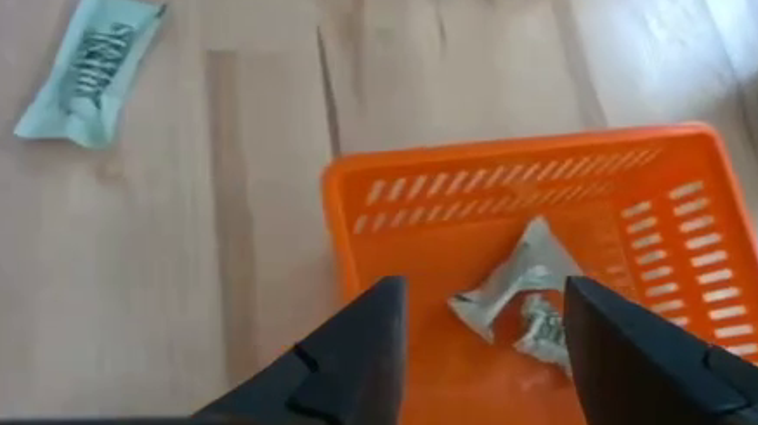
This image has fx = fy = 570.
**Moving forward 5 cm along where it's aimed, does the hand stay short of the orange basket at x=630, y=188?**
Yes

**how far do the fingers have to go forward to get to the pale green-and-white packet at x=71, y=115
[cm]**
8.7 cm in the pointing direction.

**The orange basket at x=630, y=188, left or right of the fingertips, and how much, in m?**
My estimate is 0.068 m right.

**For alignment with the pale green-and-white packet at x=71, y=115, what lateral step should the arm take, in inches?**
Looks like 5.2 in left.

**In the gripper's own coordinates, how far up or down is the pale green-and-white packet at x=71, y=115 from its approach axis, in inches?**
It's 0.8 in up.

